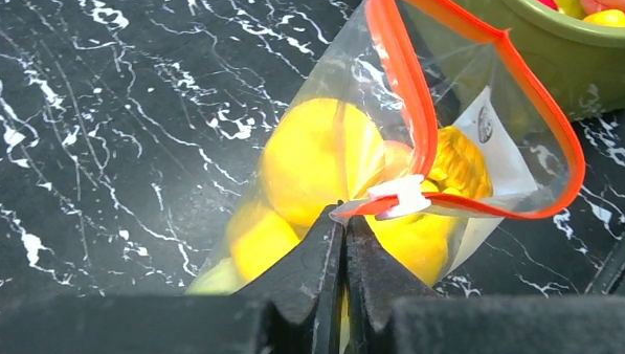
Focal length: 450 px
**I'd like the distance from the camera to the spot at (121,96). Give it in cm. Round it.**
It's about 44 cm away.

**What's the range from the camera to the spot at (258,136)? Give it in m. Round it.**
Maybe 0.42 m.

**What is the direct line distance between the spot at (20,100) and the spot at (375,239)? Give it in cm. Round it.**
approx 44 cm

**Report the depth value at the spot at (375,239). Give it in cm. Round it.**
Looks like 11 cm.

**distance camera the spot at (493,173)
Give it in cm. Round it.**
It's about 19 cm away.

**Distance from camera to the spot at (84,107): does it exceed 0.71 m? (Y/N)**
N

